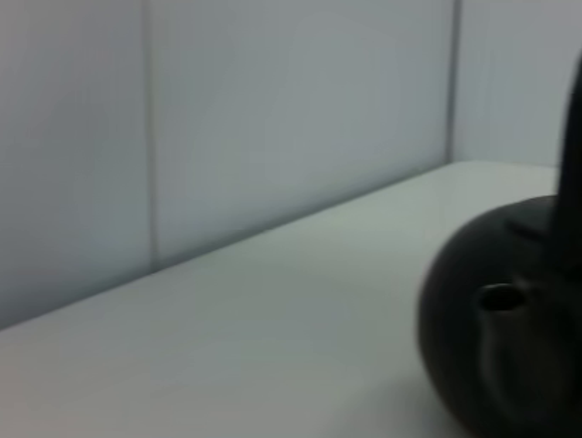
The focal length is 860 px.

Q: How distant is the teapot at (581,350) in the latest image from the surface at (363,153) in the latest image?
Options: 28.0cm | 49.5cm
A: 49.5cm
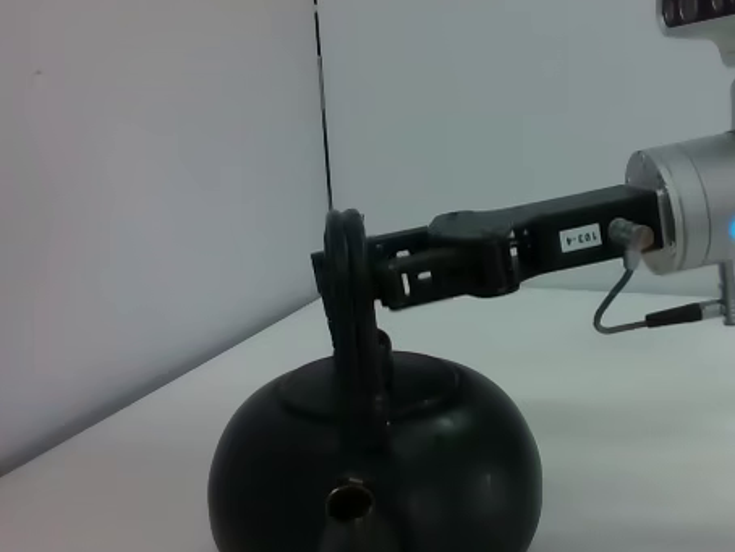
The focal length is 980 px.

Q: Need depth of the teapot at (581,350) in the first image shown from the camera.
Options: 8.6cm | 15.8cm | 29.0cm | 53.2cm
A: 29.0cm
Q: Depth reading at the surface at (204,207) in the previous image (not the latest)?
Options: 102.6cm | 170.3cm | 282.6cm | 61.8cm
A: 61.8cm
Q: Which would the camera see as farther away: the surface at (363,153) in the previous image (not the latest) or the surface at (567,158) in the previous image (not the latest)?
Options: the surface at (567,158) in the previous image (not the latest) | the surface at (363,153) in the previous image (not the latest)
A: the surface at (363,153) in the previous image (not the latest)
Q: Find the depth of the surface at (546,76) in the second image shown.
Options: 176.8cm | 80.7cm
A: 80.7cm
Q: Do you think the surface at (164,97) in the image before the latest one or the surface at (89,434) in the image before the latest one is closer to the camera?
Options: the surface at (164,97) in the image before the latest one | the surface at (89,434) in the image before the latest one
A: the surface at (89,434) in the image before the latest one
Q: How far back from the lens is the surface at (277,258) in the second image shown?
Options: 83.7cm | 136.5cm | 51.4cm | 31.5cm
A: 83.7cm
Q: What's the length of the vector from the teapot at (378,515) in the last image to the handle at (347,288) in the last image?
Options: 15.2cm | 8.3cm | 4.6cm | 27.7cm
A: 8.3cm
